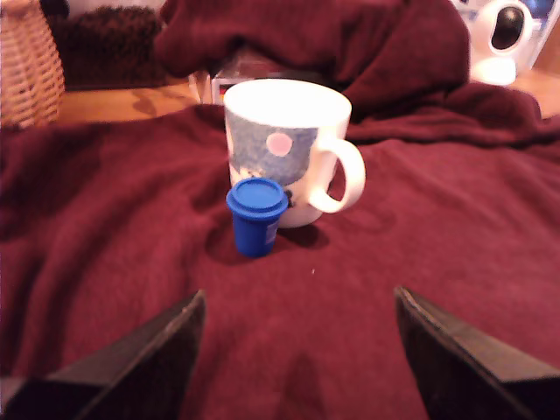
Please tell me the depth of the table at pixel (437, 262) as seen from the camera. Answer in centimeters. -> 25.6 cm.
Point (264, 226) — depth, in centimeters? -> 22.9 cm.
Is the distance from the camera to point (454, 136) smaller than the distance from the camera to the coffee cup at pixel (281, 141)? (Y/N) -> N.
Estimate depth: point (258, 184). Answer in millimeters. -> 242 mm.
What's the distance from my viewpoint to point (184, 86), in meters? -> 0.501 m.
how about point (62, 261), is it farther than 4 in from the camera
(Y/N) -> Y.
